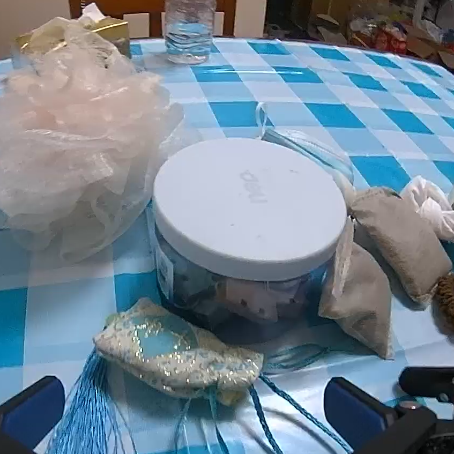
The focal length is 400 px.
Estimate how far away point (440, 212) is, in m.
0.26
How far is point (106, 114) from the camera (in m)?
0.20
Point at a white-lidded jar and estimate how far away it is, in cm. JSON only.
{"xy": [247, 216], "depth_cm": 17.8}
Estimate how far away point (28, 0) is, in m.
1.43
